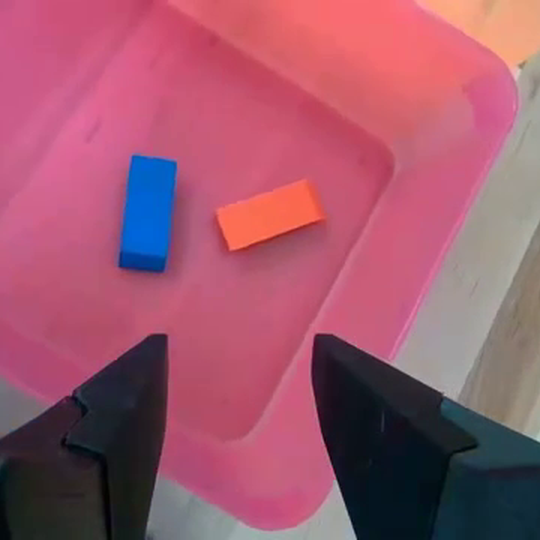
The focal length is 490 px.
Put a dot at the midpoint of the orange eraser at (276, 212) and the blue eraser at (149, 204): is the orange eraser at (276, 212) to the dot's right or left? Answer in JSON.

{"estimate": "right"}

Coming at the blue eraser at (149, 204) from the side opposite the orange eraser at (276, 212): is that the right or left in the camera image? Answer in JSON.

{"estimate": "left"}

